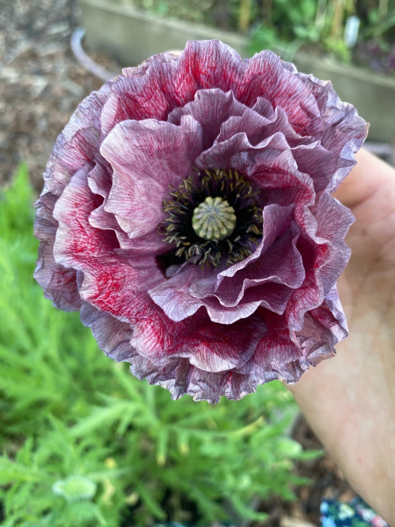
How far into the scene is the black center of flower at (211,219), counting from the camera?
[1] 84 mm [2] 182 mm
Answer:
[2]
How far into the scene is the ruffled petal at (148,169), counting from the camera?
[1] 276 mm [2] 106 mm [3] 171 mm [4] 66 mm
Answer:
[3]
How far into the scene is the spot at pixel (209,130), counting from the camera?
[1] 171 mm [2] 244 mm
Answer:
[1]
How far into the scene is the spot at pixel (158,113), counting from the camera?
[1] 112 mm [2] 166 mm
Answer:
[2]
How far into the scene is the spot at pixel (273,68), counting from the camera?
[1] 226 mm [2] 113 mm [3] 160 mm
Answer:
[3]
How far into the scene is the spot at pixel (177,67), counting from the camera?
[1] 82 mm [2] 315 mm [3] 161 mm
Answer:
[3]
